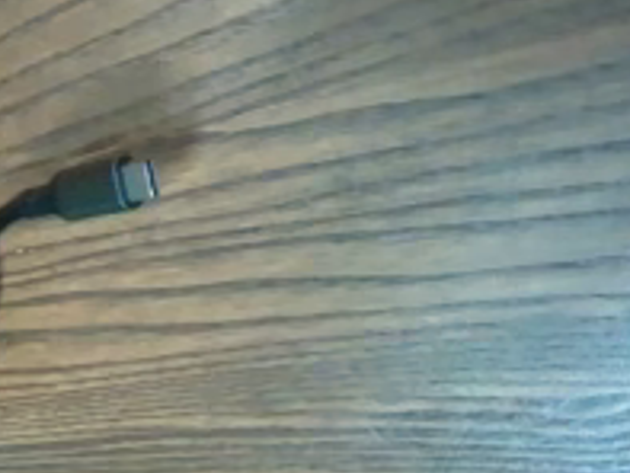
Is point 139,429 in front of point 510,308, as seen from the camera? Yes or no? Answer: no
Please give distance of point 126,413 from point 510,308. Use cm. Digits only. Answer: 10.0
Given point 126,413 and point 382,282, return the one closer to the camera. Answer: point 382,282
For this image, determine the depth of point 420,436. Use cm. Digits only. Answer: 23.6
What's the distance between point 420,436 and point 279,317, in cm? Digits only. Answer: 3.9
